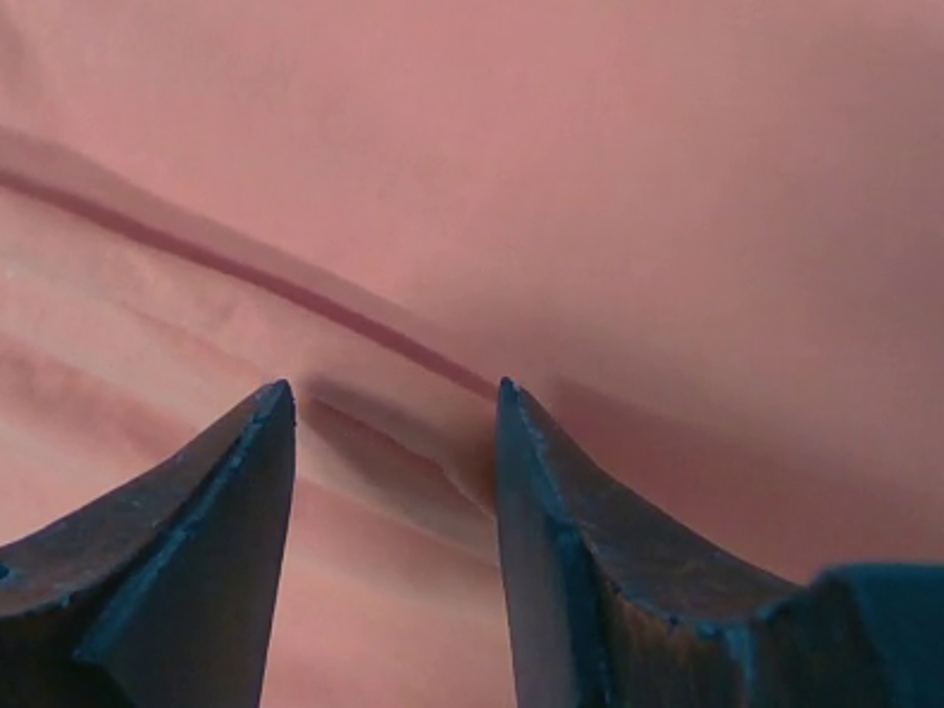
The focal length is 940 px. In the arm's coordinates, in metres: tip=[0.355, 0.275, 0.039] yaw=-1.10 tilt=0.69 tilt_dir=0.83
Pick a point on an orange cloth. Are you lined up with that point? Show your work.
Orange cloth: pixel (106, 82)
Where the gripper would land, going straight down: (431, 365)
Offset right in the picture ≈ -0.065 m
Offset up in the picture ≈ 0.050 m
Picture right, in the arm's axes = (cos(yaw), sin(yaw)) = (cos(-1.10), sin(-1.10)) = (0.454, -0.891)
Picture up, in the arm's axes = (-sin(yaw), cos(yaw)) = (0.891, 0.454)
Move = offset right · picture right + offset up · picture up = -0.065 · (0.454, -0.891) + 0.050 · (0.891, 0.454) = (0.015, 0.081) m
New position = tip + move = (0.355, 0.275) + (0.015, 0.081) = (0.370, 0.356) m
Distance to move = √(0.015² + 0.081²) = 0.082 m
Lined up (within 0.02 m)? 0.082 ≥ 0.02, so no
